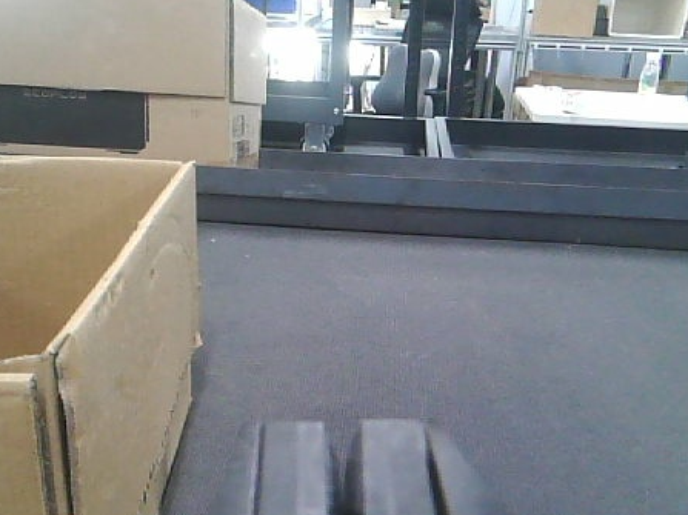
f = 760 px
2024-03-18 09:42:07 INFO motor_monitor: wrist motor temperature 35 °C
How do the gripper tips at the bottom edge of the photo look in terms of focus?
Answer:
Blurry and out of focus
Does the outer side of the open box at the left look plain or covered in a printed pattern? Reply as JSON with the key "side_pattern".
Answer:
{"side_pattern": "plain"}
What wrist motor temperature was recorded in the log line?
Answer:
The log recorded a wrist motor temperature of 35 °C.
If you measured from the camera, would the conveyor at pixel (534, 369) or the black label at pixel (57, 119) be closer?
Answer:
the conveyor
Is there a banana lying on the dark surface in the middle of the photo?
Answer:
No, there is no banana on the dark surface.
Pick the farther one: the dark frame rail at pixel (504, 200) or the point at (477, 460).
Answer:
the dark frame rail at pixel (504, 200)
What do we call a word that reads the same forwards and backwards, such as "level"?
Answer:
A word that reads the same in both directions is called a palindrome.
